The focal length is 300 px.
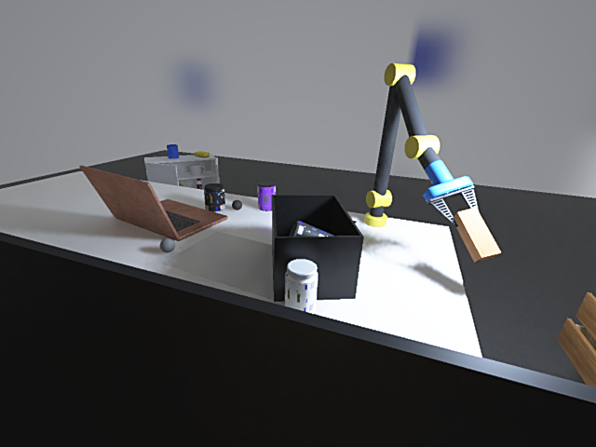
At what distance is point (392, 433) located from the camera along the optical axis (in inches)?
14.04

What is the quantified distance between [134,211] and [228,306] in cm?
81.0

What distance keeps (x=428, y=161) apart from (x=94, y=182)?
1.07m

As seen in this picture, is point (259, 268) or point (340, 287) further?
point (259, 268)

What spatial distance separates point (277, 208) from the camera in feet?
3.10

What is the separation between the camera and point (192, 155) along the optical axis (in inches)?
98.82

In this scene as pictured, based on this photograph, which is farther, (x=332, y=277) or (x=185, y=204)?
(x=185, y=204)

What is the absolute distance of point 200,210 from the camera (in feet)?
4.00

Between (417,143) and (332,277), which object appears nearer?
(332,277)

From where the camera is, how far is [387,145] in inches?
41.12

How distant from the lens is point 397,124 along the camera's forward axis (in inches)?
40.05

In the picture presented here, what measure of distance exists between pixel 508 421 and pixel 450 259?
707 mm

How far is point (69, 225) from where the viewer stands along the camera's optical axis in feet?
3.54

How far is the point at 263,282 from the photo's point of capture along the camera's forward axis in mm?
798

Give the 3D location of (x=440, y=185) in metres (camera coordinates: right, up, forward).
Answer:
(0.377, 0.100, 0.808)

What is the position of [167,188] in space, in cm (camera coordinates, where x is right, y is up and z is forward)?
(-65.1, 17.4, 151.4)

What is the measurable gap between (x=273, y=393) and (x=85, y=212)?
3.793 feet
